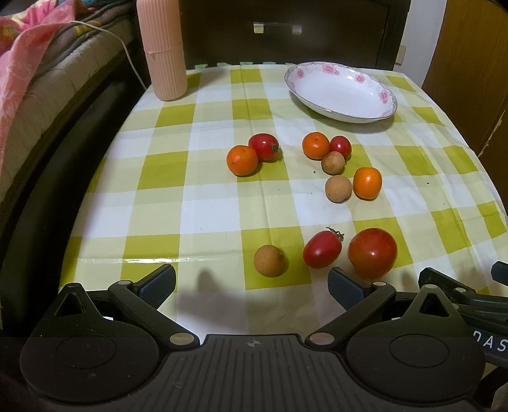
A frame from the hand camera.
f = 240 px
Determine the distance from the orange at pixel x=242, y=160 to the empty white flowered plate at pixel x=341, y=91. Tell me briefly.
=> 24.7 centimetres
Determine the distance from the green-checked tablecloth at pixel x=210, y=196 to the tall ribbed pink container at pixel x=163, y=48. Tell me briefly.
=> 22.7 centimetres
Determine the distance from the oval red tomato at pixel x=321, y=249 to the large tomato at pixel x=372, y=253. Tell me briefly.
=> 4.1 centimetres
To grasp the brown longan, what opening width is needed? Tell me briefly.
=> Roughly 2.5 centimetres.
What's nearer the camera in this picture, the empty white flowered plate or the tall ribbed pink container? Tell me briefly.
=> The closer one is the tall ribbed pink container.
